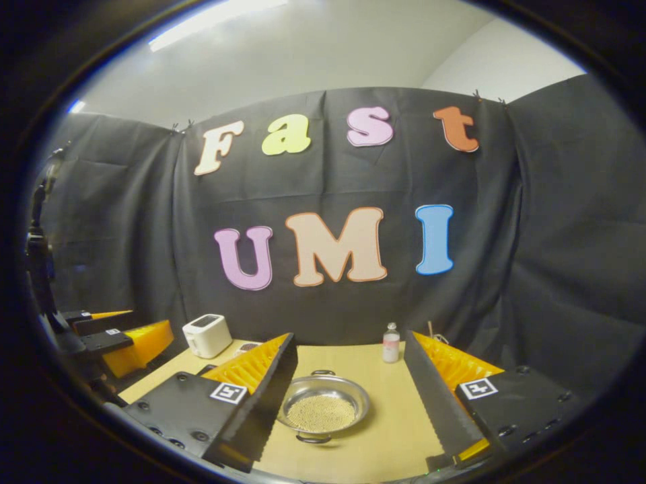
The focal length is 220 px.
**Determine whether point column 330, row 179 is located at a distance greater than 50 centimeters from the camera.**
Yep

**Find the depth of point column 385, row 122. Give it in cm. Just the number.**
76.1

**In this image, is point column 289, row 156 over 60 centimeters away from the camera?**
Yep

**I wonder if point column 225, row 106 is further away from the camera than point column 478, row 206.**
Yep

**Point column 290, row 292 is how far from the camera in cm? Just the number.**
83.8

